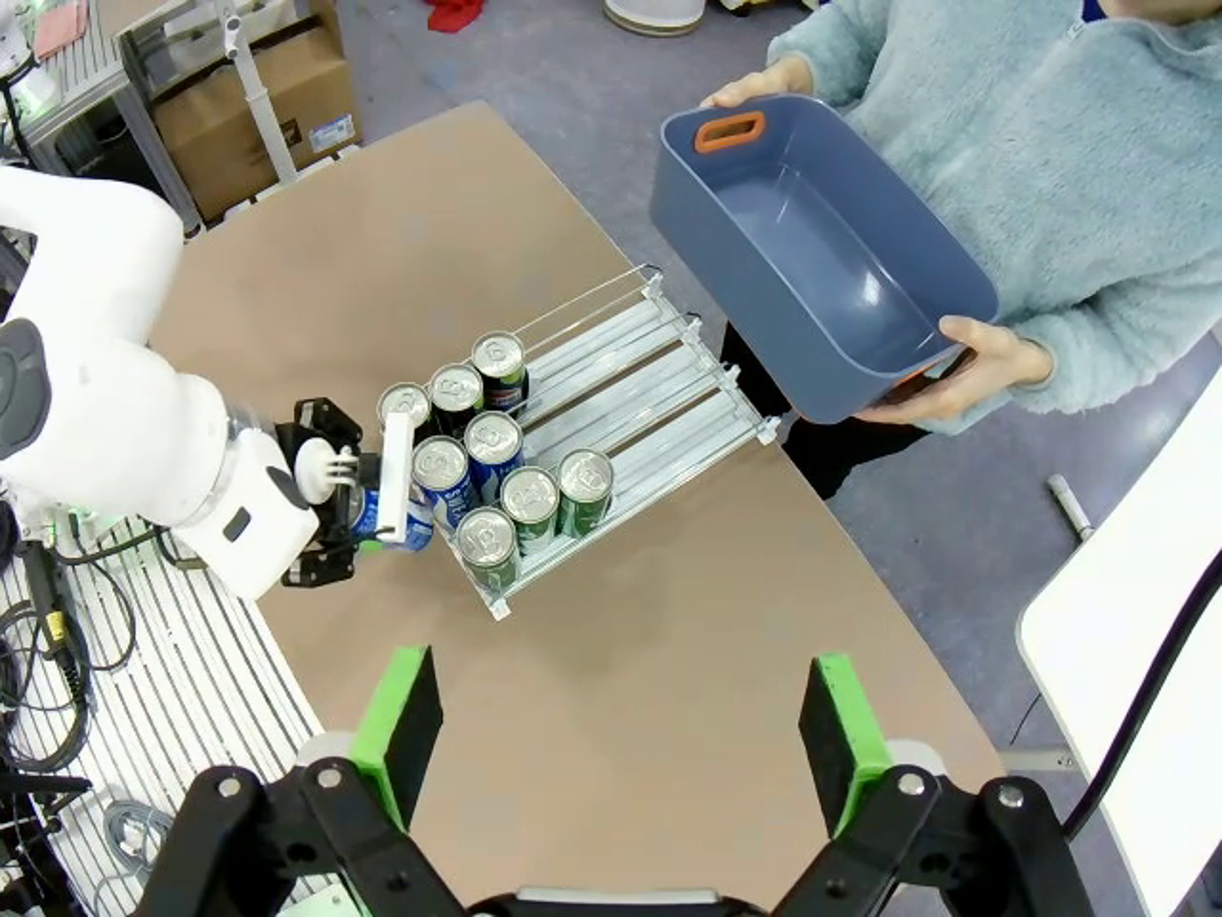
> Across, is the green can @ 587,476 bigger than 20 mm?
yes
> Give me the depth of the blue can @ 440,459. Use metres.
0.595 m
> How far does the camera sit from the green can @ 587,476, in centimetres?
60.4 cm
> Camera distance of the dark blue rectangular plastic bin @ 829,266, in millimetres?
608 mm
